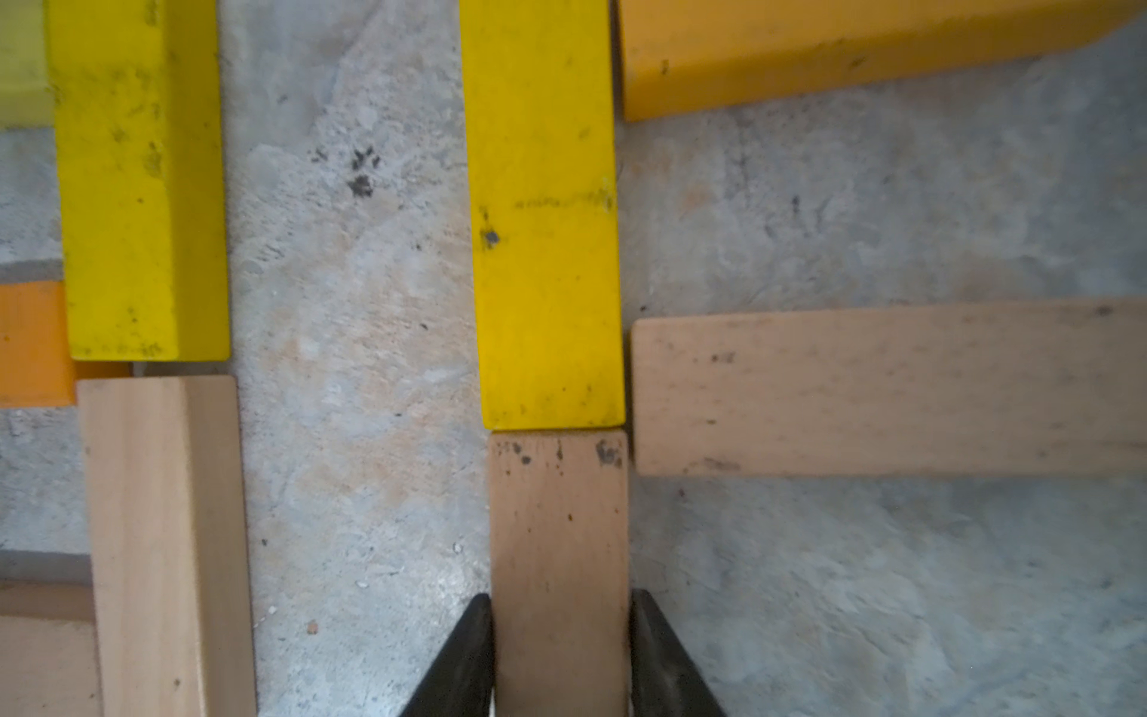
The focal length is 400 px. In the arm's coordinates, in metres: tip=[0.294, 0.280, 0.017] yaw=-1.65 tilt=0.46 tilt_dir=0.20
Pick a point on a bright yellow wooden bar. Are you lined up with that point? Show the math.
Bright yellow wooden bar: pixel (535, 48)
Where the gripper would land: (558, 609)
Error right in the image ≈ -0.003 m
Error up in the image ≈ 0.112 m
Image right, in the arm's axes = (cos(yaw), sin(yaw)) = (cos(-1.65), sin(-1.65)) = (-0.079, -0.997)
Image up, in the arm's axes = (-sin(yaw), cos(yaw)) = (0.997, -0.079)
Move = error right × image right + error up × image up = -0.003 × (-0.079, -0.997) + 0.112 × (0.997, -0.079) = (0.112, -0.006) m
Target = tip + move = (0.294, 0.280) + (0.112, -0.006) = (0.406, 0.274) m
Length of the move = √(0.112² + (-0.006)²) = 0.112 m
Lined up (within 0.02 m)? 0.112 ≥ 0.02, so no
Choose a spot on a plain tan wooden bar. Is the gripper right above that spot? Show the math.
Plain tan wooden bar: pixel (989, 389)
Where the gripper would land: (558, 609)
Error right in the image ≈ 0.081 m
Error up in the image ≈ 0.050 m
Image right, in the arm's axes = (cos(yaw), sin(yaw)) = (cos(-1.65), sin(-1.65)) = (-0.079, -0.997)
Image up, in the arm's axes = (-sin(yaw), cos(yaw)) = (0.997, -0.079)
Move = error right × image right + error up × image up = 0.081 × (-0.079, -0.997) + 0.050 × (0.997, -0.079) = (0.043, -0.085) m
Target = tip + move = (0.294, 0.280) + (0.043, -0.085) = (0.337, 0.195) m
Length of the move = √(0.043² + (-0.085)²) = 0.095 m
Lined up (within 0.02 m)? 0.095 ≥ 0.02, so no
